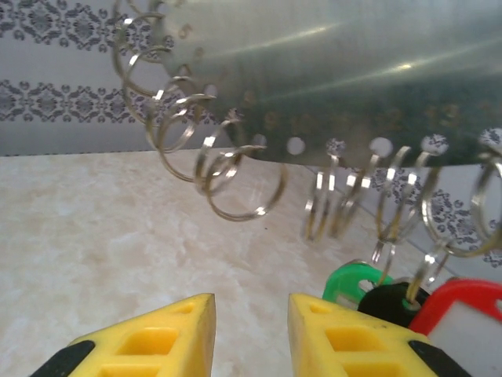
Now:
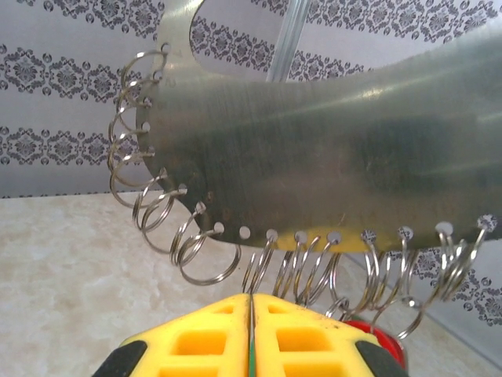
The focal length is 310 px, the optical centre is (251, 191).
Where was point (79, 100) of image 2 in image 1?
[98, 52]
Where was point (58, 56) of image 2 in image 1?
[73, 3]
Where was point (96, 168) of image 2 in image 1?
[119, 126]
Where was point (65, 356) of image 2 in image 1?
[94, 308]
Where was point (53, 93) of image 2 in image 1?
[71, 45]
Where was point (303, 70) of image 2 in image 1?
hidden
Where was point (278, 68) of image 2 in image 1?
hidden
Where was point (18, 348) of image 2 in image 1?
[50, 298]
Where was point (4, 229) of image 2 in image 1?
[31, 185]
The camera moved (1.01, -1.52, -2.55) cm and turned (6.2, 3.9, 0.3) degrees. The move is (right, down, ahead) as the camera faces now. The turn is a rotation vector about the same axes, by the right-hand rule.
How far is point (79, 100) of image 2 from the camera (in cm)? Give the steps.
Match in image 1: (98, 52)
Lens distortion: small
Corrected for the turn = (98, 52) rotated by (-6.2, -3.9, -0.3) degrees = (77, 87)
Parallax in y = 87 - 100 = -13 px
Pixels from centre = 87 - 191 = -104 px
Depth = (focal length * move down - pixels from centre * move ahead) / parallax = (310 * (-1.52) - (-104) * (-2.55)) / (-13) = (-471.2 - 265.2) / (-13) = -736.4 / (-13) = 56.6 cm
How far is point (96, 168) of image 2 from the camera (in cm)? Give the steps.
Match in image 1: (119, 126)
Lens distortion: small
Corrected for the turn = (119, 126) rotated by (-6.2, -3.9, -0.3) degrees = (96, 160)
Parallax in y = 160 - 168 = -8 px, too small to triangulate
Estimated depth: about 65.2 cm
